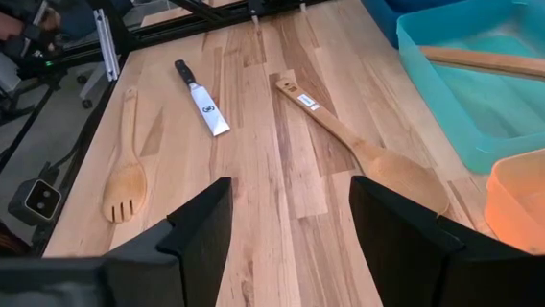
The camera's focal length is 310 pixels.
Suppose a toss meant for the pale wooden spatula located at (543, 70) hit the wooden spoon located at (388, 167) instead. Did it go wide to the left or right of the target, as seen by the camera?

left

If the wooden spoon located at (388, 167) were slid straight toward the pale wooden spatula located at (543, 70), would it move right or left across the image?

right

